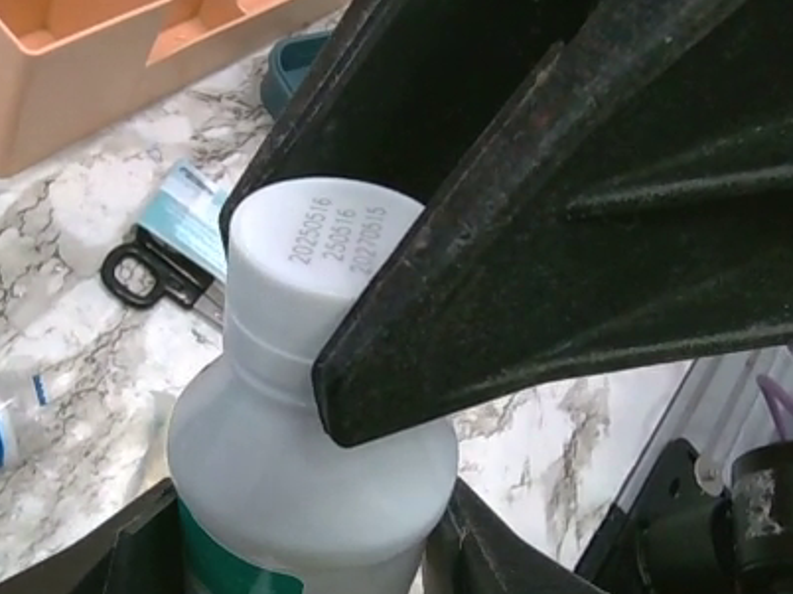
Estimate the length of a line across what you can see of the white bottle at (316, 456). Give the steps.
Actual size ~ 4.3 cm
Edge pixels: (168, 456), (456, 456)
Apparent size = 456 - 168 = 288 px
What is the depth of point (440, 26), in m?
0.112
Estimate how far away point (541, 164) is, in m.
0.076
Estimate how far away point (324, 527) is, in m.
0.106
